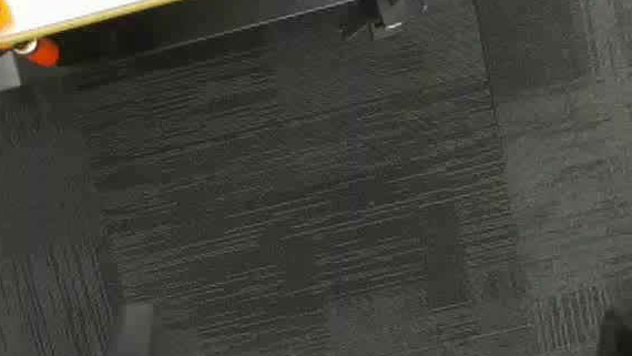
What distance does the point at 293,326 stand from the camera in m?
1.314

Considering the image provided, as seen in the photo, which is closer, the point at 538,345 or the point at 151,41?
the point at 151,41

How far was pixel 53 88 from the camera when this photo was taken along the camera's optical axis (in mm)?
1247

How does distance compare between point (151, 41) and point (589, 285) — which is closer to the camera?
point (151, 41)

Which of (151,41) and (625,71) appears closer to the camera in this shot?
(151,41)

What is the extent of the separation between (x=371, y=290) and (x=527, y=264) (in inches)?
9.95

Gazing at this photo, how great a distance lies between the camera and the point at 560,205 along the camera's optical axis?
1.349 meters

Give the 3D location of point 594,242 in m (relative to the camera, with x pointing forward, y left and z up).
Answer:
(1.359, -0.443, -0.107)

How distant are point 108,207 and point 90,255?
0.083 meters

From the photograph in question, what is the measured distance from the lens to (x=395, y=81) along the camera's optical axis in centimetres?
130.7

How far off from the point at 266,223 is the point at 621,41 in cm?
61.5

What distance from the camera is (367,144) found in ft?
4.292

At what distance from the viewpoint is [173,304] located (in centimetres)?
129.0

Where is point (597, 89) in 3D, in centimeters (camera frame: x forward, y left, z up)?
(134.2, -43.3, 13.4)

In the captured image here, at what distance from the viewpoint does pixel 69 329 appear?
1273 mm

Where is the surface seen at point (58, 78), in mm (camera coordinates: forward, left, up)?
(1247, 400, 155)

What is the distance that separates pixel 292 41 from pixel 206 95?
0.511ft

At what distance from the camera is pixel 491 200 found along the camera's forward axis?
1336mm

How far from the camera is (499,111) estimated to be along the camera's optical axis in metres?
1.328

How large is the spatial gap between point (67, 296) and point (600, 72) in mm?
911

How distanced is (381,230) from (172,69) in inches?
16.43
